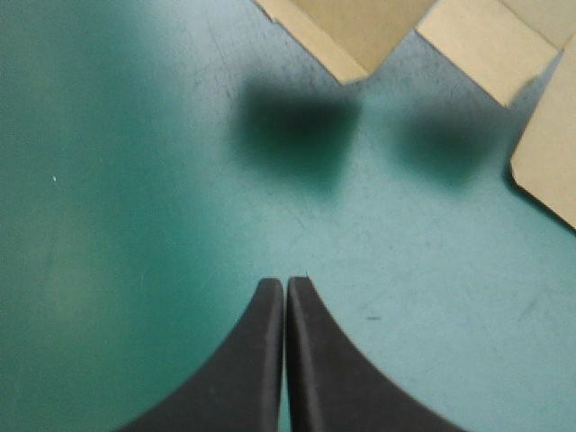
Query: Give an estimate of the distance between the point at (501, 348) and the point at (479, 173). Measure in inches. Round it.
Result: approx. 5 inches
Query: What depth does the camera see the point at (501, 348) at (inches)? Round it.
Result: approx. 11 inches
Query: Of the point at (261, 366) and the point at (479, 173), which has the smaller depth?
Result: the point at (261, 366)
Query: Give me the direct distance from the point at (118, 255) to the point at (202, 63). Measure in inches. Round it.
Result: approx. 8 inches
Query: At what distance from the camera does the point at (508, 369) appear (inches)? Round it.
Result: approx. 11 inches
Query: The point at (118, 255) — depth (inches)? Round it.
Result: approx. 13 inches
Query: Depth-wise, the point at (395, 204) or the point at (202, 63): which comes first?
Result: the point at (395, 204)
